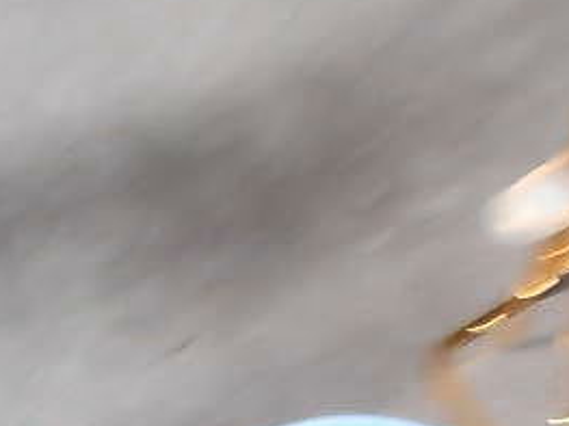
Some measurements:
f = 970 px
(1) Which of these is closer to the viewer: the point at (126, 191) or the point at (557, 394)?
(A) the point at (126, 191) (B) the point at (557, 394)
Solution: B
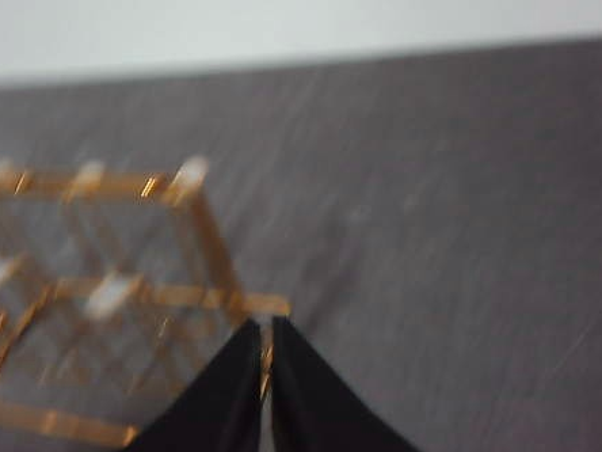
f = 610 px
(2) Which of these is closer to the viewer: the point at (37, 215) or the point at (16, 436)?
(A) the point at (37, 215) (B) the point at (16, 436)
Solution: B
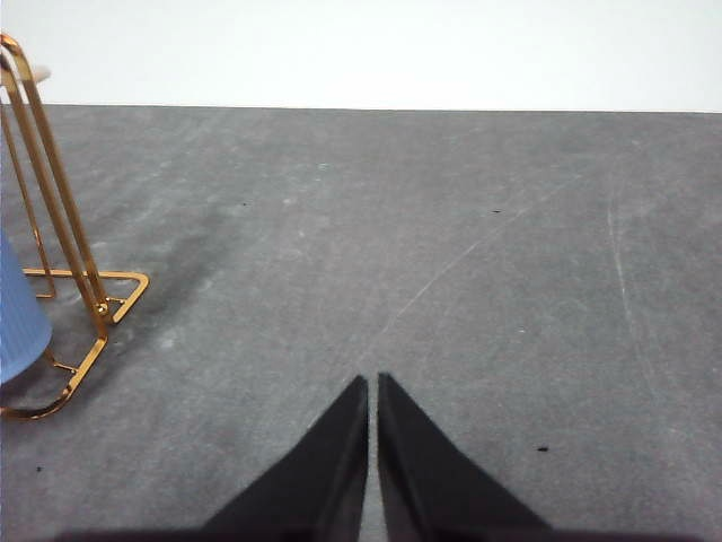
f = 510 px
(3) Which of these is closer to the viewer: the point at (87, 78) or the point at (63, 340)?
(A) the point at (63, 340) (B) the point at (87, 78)
Solution: A
